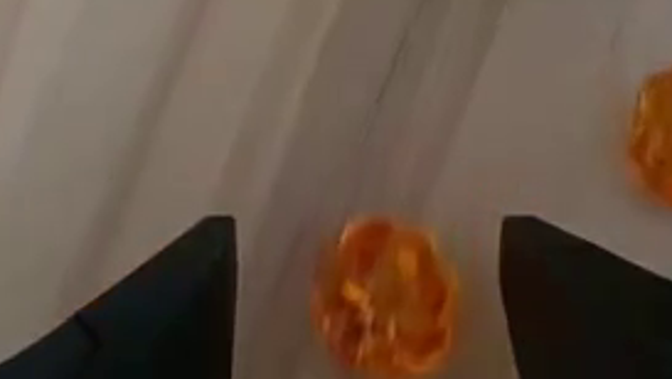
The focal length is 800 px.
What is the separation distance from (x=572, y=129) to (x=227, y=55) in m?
0.059

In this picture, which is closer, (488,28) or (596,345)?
(596,345)

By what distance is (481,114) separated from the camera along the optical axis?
130mm

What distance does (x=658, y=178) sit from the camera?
11.6 centimetres

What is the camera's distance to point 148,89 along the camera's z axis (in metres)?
0.139

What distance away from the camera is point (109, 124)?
0.139m

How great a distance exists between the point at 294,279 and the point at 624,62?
6.4cm

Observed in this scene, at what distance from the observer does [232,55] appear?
0.137 meters

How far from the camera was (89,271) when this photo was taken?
0.138 m

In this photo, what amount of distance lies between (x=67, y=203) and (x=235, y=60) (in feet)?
0.127

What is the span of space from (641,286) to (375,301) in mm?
46

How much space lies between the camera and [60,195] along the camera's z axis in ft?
0.459

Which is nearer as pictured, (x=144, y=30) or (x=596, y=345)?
(x=596, y=345)

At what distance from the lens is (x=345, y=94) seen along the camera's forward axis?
134 millimetres

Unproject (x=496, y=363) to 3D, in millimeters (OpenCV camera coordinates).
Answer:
(25, 27, 127)

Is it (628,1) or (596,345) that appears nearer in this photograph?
(596,345)

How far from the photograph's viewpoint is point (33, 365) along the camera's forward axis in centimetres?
6.5

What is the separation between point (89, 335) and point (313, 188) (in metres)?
0.066

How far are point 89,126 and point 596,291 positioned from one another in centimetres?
9.3

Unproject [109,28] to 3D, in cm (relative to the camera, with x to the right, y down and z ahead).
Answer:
(-4.1, -2.9, 14.1)

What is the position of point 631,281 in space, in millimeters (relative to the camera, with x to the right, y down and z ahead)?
(31, 10, 86)
